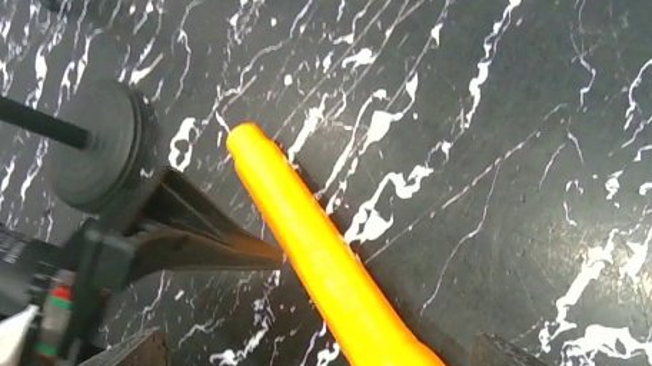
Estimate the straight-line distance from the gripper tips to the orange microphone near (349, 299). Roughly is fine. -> Around 14 centimetres.
